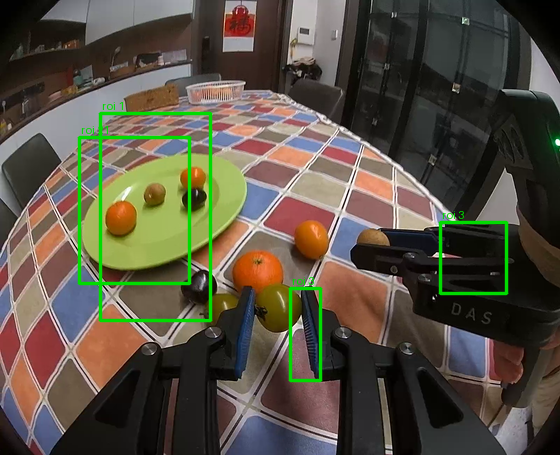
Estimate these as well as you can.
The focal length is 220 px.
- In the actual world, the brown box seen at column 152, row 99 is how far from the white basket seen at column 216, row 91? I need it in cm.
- ~30.3 centimeters
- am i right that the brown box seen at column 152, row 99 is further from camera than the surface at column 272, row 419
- yep
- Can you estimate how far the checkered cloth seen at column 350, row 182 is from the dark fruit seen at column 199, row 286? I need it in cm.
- 27.0 centimeters or so.
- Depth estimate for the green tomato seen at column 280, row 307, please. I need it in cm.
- About 10.9 centimeters.
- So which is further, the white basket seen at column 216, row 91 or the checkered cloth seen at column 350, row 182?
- The white basket is farther.
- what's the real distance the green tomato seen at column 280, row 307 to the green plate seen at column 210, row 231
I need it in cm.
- I'd say 11.6 centimeters.
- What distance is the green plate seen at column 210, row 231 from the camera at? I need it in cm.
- It's about 19.5 centimeters away.
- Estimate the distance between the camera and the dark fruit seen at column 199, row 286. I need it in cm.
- I'd say 15.4 centimeters.
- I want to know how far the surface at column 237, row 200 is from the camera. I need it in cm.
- I'd say 23.1 centimeters.
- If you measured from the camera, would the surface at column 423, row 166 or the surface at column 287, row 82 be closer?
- The surface at column 423, row 166 is nearer.
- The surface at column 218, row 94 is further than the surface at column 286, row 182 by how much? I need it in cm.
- My estimate is 42.2 centimeters.
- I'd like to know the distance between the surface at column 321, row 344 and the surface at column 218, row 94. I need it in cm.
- Just about 94.1 centimeters.
